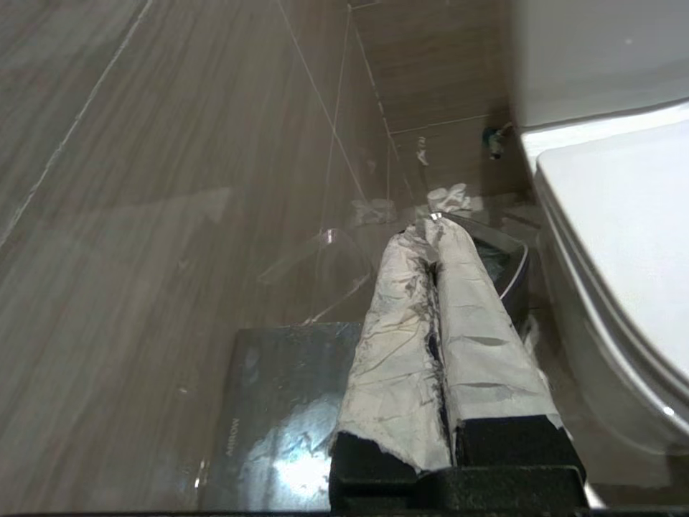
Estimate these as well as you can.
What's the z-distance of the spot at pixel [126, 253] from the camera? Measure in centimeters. About 27.4 centimeters from the camera.
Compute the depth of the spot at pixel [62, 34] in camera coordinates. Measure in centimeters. Roughly 25.6 centimeters.
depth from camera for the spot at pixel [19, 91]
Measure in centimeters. Depth: 22.7 centimeters.
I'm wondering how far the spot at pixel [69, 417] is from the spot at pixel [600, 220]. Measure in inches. Around 25.2 inches.
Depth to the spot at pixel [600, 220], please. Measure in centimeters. About 62.3 centimeters from the camera.
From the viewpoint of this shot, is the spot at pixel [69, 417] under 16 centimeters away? No
